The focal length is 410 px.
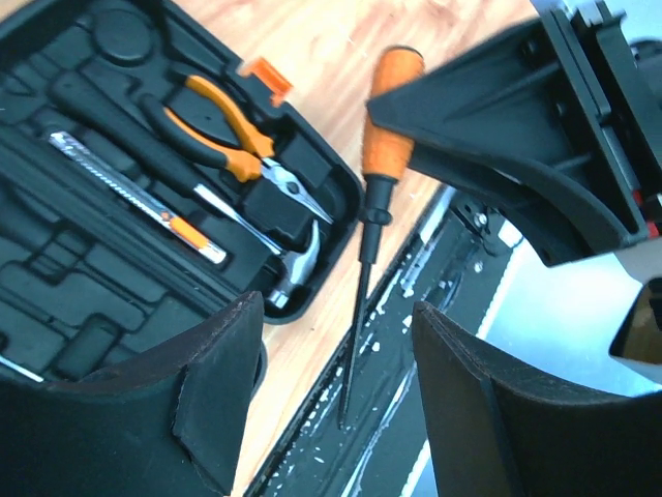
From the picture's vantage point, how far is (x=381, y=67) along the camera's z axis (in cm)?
19.0

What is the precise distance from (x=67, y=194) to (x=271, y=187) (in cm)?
13.1

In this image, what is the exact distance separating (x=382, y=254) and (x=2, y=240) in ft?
0.919

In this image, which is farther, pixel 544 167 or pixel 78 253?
pixel 78 253

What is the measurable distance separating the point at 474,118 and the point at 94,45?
0.839 feet

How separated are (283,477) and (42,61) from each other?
1.109ft

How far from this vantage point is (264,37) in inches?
13.57

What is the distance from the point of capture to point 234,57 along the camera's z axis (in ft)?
0.963

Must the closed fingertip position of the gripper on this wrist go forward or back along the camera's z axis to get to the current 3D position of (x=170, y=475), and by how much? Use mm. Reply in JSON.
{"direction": "back", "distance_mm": 78}

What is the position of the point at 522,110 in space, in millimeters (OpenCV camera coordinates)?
(79, -61, 171)

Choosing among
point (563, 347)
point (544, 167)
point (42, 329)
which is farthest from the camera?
point (563, 347)

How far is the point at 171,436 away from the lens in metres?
0.067

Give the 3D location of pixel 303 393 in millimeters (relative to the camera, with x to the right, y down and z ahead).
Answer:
(-27, 115, 327)

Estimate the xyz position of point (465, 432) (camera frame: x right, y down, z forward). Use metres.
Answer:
(0.025, 0.035, 0.079)

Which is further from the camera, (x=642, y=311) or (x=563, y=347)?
(x=563, y=347)

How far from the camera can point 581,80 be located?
0.155m

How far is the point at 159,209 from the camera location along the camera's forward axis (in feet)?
0.868

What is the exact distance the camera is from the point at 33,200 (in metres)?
0.232

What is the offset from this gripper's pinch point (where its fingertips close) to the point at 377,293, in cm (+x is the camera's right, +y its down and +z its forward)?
(3.7, 2.0, 22.4)

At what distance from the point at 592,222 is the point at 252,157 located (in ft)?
0.733

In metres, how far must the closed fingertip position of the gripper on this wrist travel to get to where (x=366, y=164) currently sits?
0.074

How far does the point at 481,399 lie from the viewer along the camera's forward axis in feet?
0.233

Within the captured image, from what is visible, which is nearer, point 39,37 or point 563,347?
point 39,37

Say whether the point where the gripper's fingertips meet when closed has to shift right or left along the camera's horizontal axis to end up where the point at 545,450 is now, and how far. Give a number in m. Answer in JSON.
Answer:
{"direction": "right", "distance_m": 0.029}

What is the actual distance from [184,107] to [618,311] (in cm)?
60.3

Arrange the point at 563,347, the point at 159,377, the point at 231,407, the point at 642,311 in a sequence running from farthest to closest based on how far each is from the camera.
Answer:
the point at 563,347 → the point at 642,311 → the point at 231,407 → the point at 159,377

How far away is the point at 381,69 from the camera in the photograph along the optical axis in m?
0.190
